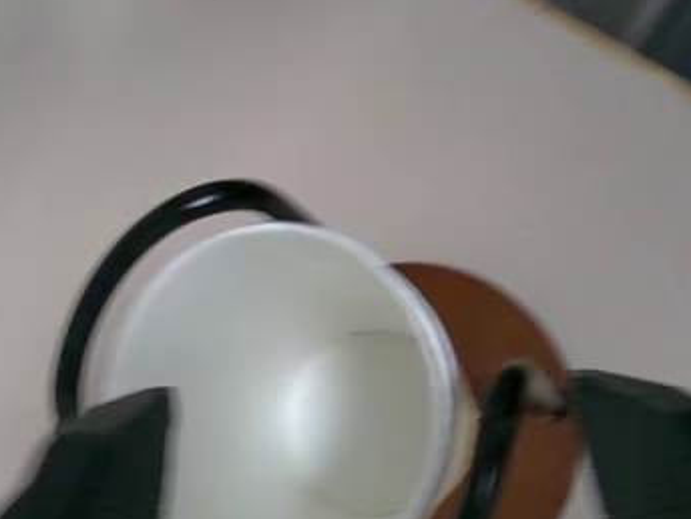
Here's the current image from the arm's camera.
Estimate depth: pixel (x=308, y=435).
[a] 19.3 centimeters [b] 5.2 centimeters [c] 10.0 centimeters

a

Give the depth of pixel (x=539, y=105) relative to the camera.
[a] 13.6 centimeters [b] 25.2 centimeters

b

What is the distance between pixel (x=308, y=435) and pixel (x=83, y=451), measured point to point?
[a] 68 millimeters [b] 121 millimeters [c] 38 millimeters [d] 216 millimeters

b

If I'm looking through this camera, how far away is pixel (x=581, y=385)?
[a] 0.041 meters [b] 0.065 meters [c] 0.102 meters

c

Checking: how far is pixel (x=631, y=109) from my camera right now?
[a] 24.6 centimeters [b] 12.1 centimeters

a

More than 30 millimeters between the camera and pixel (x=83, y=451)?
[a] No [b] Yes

b

